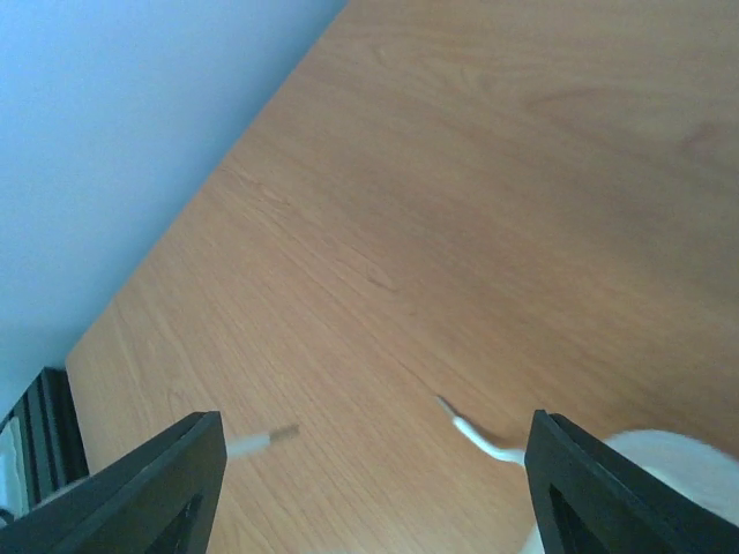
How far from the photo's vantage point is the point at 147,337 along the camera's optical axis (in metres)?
0.466

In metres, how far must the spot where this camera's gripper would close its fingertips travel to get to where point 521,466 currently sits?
0.173

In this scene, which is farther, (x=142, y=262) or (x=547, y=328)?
(x=142, y=262)

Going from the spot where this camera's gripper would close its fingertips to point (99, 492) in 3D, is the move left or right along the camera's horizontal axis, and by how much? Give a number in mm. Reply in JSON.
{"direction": "left", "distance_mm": 37}

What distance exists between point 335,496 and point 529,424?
0.131m

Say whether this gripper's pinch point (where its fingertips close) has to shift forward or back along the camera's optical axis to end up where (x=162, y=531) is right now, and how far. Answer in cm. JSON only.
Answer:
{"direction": "back", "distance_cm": 2.5}

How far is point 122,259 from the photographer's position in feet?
1.868

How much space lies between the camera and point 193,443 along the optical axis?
77 mm

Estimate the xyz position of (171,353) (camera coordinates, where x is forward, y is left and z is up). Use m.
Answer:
(0.434, 0.191, -0.075)

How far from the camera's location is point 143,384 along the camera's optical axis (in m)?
0.439

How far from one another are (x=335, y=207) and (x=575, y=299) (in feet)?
0.700

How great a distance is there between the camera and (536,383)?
0.248m

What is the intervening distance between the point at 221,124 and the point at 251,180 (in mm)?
130

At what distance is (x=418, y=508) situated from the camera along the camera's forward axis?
10.04 inches

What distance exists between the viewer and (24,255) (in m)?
0.505

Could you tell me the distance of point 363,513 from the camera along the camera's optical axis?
0.890 feet

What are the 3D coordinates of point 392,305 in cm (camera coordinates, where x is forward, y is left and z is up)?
(32.0, -1.5, -2.0)

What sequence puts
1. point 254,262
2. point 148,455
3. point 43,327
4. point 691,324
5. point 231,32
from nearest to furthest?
point 148,455, point 691,324, point 254,262, point 231,32, point 43,327

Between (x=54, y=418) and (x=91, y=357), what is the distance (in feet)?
0.258

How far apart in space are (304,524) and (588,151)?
0.299m

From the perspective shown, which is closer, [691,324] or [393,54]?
[691,324]

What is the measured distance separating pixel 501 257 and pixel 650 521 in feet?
0.798

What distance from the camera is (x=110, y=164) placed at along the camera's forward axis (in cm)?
50.9

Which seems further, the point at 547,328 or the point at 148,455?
the point at 547,328

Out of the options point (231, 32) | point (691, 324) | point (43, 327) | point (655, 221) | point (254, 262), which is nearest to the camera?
point (691, 324)

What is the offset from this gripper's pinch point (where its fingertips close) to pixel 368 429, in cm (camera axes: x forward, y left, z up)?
(19.6, 0.2, -6.5)

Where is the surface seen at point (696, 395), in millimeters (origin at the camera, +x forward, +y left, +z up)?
(207, -151, -55)
